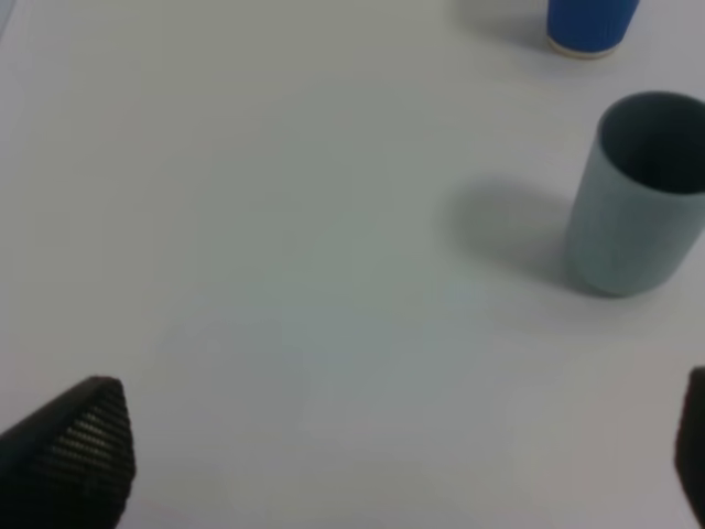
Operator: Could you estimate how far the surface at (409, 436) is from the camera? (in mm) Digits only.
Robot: 371
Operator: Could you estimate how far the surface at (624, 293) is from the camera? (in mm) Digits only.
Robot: 413
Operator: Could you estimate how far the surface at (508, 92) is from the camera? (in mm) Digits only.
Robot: 551
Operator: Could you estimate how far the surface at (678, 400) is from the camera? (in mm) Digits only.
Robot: 370
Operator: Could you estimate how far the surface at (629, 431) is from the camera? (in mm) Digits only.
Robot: 362
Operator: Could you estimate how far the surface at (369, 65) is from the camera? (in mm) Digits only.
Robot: 590
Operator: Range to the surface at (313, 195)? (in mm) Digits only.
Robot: 497
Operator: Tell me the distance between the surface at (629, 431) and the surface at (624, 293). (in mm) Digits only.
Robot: 90
